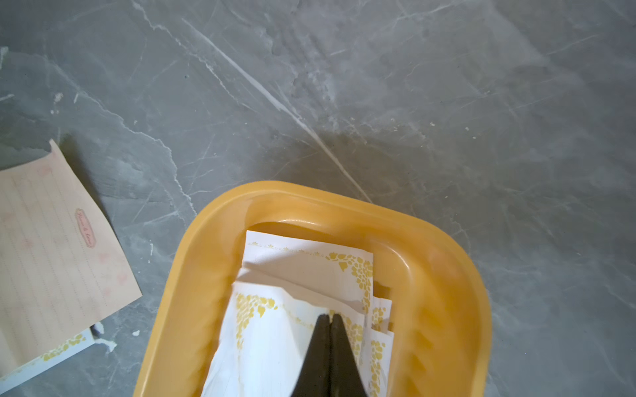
1. Less than 40 cm between the lens and pixel (477, 227)? Return a boolean.
True
2. Please tell me the depth of pixel (506, 69) as seen from the camera. Report lengths in centimetres. Roughly is fine. Number only.
20
3. What depth does the camera see pixel (238, 376) at? Report lengths in centimetres. Roughly is fine. Number only.
13
4. Give the depth of pixel (131, 50) relative to the camera. Report lengths in centimetres. Roughly is fine. Number only.
20
